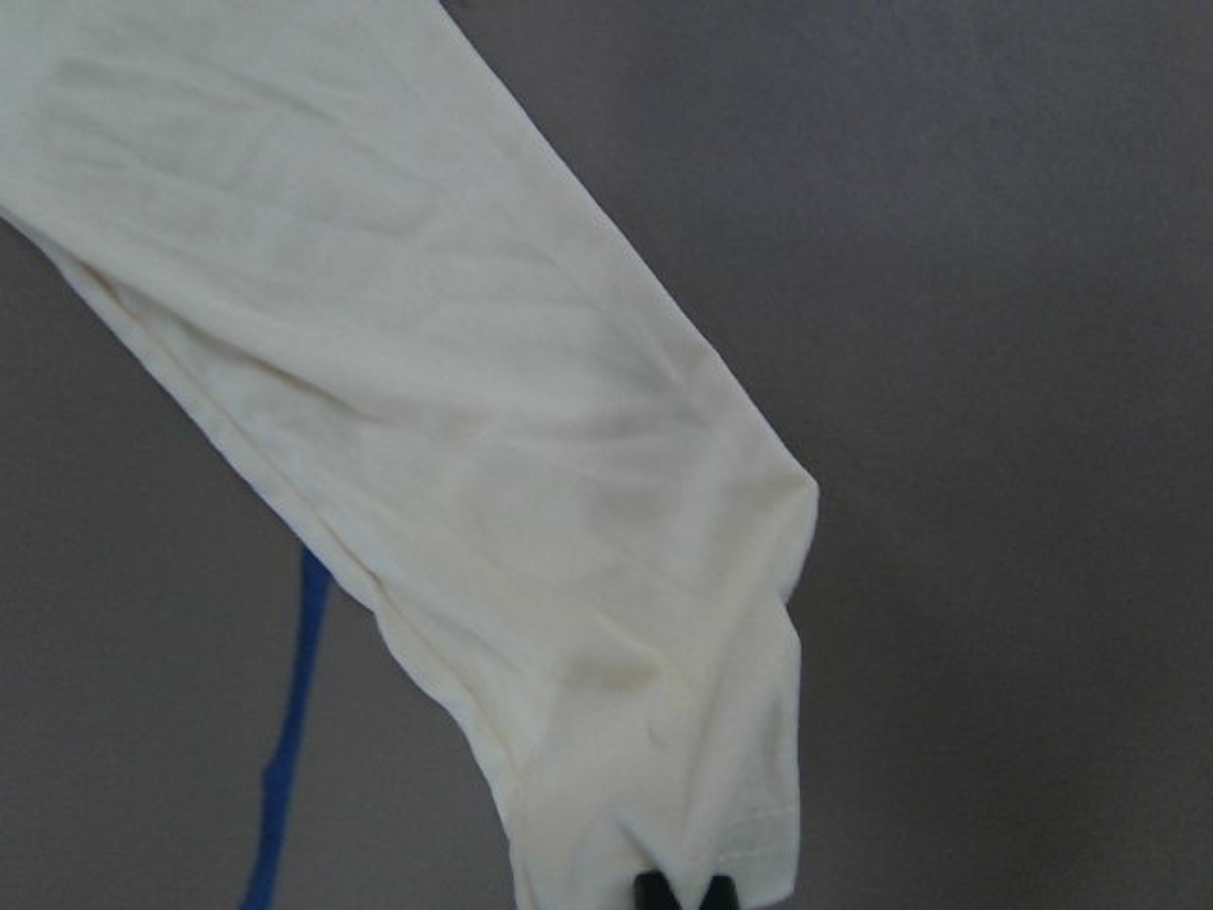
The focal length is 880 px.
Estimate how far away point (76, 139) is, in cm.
28.2
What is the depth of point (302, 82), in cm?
27.0
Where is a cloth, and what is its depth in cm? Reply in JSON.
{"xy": [300, 200], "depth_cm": 27.0}
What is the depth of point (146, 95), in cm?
28.0
